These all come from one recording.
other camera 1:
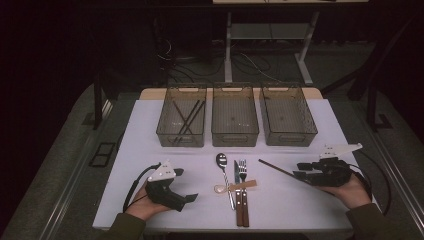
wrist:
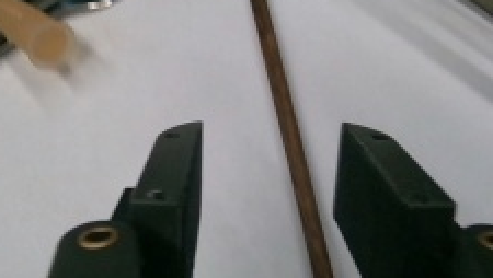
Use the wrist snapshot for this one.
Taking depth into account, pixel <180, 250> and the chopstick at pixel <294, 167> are 10 centimetres apart.
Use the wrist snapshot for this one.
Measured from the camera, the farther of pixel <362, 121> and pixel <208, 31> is pixel <208, 31>.
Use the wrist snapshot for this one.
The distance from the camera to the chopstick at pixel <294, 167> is 17 centimetres.
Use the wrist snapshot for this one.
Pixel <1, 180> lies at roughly 18 centimetres from the camera.
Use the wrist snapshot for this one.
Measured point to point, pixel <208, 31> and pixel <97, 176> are 8 centimetres apart.
